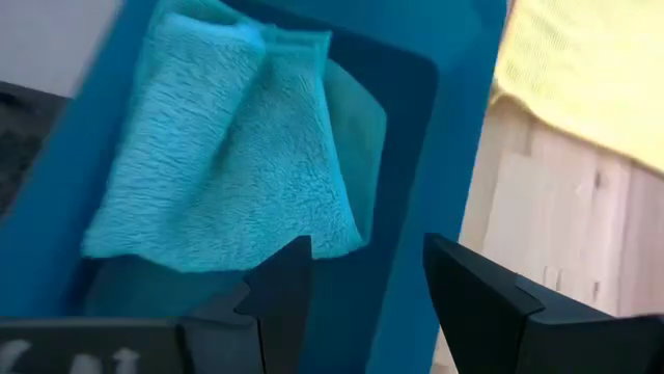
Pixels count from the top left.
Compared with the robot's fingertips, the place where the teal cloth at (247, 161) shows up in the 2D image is higher.
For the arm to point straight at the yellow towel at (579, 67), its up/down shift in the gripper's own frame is 5.7 centimeters up.
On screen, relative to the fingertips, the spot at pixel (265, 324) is lower.
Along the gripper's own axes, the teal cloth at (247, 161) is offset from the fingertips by 5.9 centimeters to the left, 0.7 centimeters up and 8.4 centimeters forward.
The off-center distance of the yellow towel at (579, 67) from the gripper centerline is 17.5 centimeters to the right.
